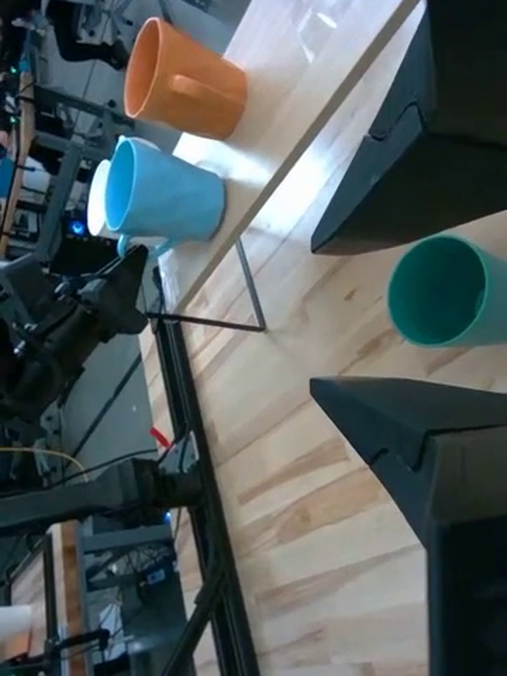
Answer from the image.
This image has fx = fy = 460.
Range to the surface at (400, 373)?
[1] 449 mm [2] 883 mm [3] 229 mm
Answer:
1
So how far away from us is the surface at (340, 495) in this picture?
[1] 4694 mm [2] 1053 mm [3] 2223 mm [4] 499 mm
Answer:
4
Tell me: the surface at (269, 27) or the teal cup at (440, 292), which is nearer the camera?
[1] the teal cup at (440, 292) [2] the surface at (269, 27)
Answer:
1
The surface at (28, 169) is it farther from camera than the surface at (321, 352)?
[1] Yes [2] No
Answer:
1
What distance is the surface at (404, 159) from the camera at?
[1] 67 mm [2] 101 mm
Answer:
1
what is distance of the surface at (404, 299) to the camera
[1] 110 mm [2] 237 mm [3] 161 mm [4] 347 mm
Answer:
4
